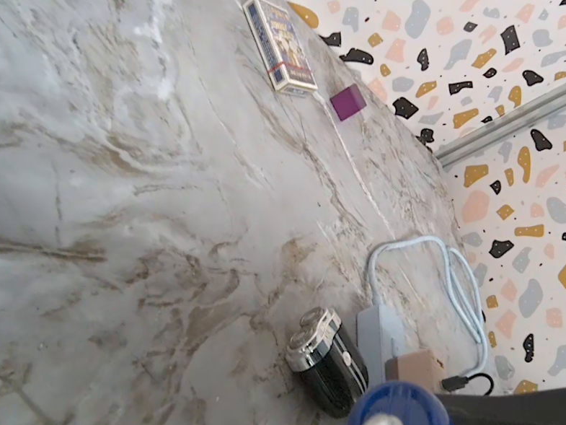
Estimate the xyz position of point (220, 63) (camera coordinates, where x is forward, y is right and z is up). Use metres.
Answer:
(0.423, -0.050, 0.117)

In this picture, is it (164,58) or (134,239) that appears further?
(164,58)

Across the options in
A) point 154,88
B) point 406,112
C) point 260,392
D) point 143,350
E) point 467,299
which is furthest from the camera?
point 406,112

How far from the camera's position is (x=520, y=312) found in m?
0.772

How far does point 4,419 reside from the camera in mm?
206

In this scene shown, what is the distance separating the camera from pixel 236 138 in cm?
40.2

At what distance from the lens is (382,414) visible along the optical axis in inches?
4.85

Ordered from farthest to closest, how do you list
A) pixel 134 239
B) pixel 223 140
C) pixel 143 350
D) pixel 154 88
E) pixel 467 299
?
pixel 467 299 > pixel 223 140 > pixel 154 88 > pixel 134 239 > pixel 143 350

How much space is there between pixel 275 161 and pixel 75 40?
0.591 ft

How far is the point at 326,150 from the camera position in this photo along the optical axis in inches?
20.71

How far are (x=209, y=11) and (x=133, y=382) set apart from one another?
308 mm

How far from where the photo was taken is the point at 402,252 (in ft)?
1.919

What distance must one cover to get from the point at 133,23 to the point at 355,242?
27.6 cm

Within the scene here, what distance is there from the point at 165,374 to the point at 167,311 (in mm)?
33

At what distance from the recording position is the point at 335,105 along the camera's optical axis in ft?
1.911

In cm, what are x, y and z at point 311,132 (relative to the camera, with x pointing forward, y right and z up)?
(51.0, 3.3, 7.7)

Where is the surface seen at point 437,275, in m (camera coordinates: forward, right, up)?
(0.655, 0.219, -0.083)

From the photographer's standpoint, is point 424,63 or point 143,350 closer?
point 143,350

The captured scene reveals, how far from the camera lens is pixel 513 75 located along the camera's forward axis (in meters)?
0.783

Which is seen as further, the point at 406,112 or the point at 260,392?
the point at 406,112

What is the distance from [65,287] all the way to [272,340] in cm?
14.6

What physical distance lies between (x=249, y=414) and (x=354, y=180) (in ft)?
1.012

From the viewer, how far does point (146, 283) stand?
28.1 cm
